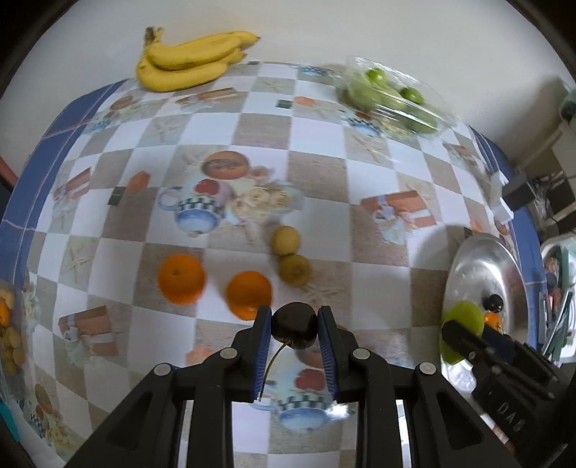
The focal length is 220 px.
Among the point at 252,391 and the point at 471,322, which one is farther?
the point at 471,322

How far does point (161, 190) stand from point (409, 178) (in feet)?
0.967

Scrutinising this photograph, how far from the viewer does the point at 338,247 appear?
20.4cm

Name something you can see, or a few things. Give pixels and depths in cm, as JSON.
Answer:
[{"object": "dark cherry", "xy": [294, 331], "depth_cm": 11.8}]

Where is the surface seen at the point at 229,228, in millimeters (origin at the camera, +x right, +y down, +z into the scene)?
(-57, -23, 196)

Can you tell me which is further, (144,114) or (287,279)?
(144,114)

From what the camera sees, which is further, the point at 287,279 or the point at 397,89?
the point at 397,89

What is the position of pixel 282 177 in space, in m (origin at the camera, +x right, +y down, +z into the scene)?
(-0.010, -0.078, 0.219)

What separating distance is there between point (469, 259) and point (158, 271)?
35.2 cm

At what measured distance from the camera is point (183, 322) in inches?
6.54

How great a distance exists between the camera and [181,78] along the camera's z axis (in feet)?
0.776

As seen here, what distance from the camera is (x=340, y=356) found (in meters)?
0.080

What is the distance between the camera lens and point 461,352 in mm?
109

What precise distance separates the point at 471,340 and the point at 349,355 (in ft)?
0.340

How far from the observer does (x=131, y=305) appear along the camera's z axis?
162 millimetres

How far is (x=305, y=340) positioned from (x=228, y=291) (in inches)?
2.69

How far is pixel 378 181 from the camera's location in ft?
0.767

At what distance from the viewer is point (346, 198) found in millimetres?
220
